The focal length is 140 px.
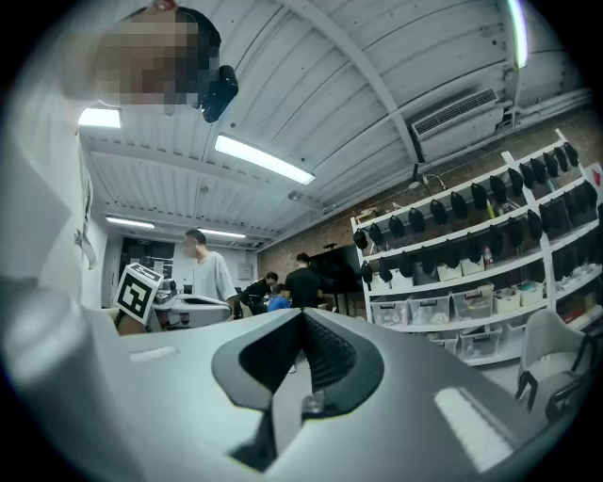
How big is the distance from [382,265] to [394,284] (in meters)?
0.26

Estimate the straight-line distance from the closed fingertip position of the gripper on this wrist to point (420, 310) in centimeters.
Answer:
164.9

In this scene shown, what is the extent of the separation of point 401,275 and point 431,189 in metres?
1.26

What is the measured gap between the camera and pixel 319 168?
6.883 feet

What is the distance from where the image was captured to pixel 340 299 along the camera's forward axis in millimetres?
2370

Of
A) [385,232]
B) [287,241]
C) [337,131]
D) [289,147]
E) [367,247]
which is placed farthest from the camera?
[287,241]

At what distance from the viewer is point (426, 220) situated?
157.7 cm

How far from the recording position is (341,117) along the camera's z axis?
1.26 metres

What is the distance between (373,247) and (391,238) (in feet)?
1.00

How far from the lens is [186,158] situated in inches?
57.46

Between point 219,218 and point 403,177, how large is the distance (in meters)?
4.07

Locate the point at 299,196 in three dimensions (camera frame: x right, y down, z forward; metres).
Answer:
(-0.060, -0.654, 2.089)

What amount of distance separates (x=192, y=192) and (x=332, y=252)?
2792mm

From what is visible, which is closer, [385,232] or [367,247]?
[385,232]

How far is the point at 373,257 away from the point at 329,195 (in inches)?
68.78

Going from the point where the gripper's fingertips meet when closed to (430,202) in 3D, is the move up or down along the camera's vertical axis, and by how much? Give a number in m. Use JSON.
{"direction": "up", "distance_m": 0.418}

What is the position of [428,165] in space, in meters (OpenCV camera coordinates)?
(1.718, -1.027, 1.451)

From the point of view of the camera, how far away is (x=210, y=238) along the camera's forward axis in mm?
4341

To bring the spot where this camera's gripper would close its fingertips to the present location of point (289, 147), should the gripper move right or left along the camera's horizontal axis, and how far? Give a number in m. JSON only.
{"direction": "left", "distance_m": 0.166}

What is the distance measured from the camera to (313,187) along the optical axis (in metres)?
2.57

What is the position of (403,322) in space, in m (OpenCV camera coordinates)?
(1.050, 0.865, 1.186)

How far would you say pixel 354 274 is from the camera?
6.305 feet

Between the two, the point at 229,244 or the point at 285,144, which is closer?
the point at 285,144

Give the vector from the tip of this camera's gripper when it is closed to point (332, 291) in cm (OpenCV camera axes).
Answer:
(47.4, 78.0, 209.4)

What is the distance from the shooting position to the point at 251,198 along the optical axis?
2.73 m

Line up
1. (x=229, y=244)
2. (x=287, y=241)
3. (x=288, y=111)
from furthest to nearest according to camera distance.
(x=229, y=244)
(x=287, y=241)
(x=288, y=111)

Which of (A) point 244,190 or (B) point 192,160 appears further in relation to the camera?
(A) point 244,190
